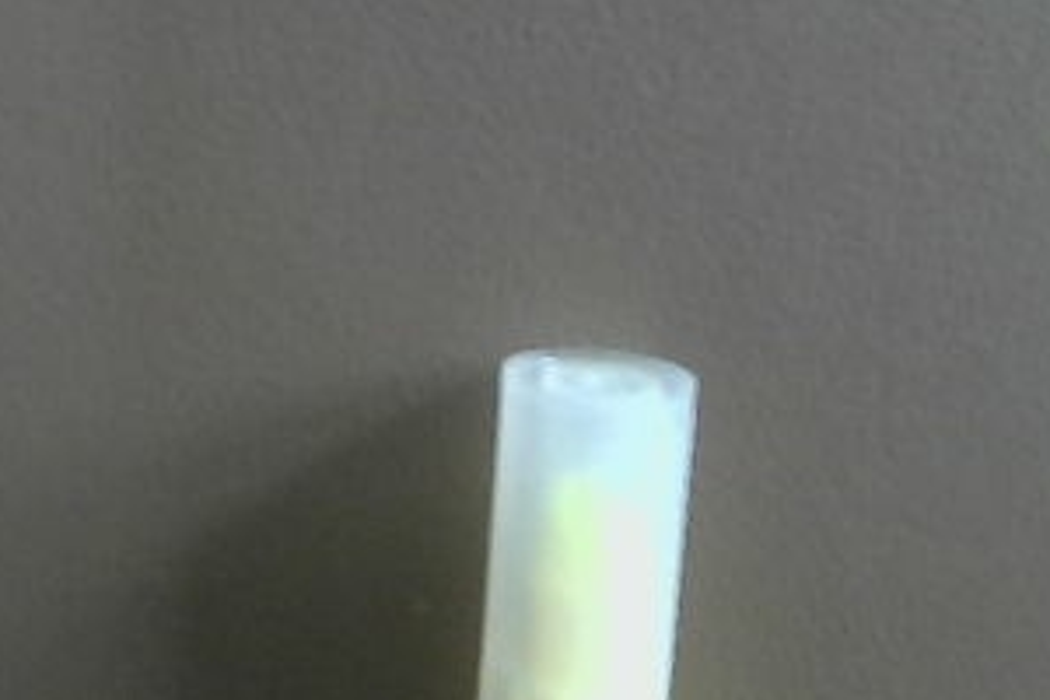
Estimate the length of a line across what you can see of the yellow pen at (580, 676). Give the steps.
True size ≈ 1.5 cm
Endpoints: (479, 669), (668, 683)
Apparent size = sqrt((668 - 479)^2 + (683 - 669)^2) = 190 px
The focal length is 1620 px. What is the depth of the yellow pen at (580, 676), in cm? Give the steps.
Depth = focal length * true size / apparent size = 1620 * 1.5 / 190 = 12.8 cm
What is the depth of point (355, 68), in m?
0.132
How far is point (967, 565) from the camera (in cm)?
14.0
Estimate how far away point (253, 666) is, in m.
0.138
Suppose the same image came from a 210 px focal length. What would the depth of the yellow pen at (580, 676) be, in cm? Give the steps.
Depth = focal length * true size / apparent size = 210 * 1.5 / 190 = 1.7 cm
